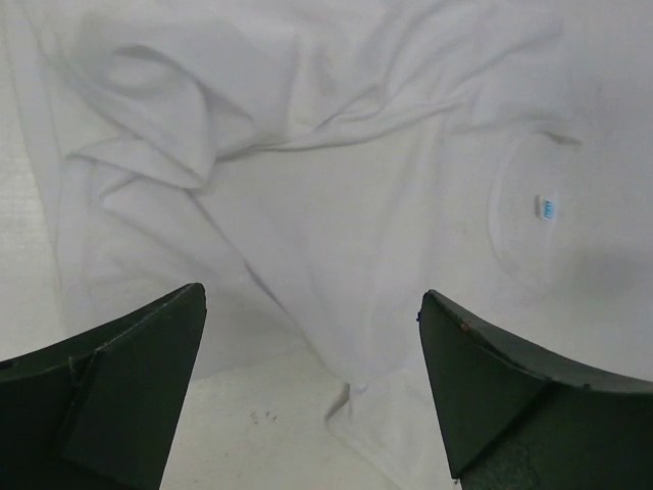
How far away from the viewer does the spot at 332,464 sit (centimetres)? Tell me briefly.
I'd estimate 36.0 centimetres.
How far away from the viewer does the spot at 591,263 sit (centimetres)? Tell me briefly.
I'd estimate 48.2 centimetres.
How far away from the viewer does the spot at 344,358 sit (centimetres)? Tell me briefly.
I'd estimate 36.1 centimetres.
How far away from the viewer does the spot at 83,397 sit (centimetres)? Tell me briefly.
I'd estimate 7.6 centimetres.
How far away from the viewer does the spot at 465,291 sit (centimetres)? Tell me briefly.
I'd estimate 41.1 centimetres.
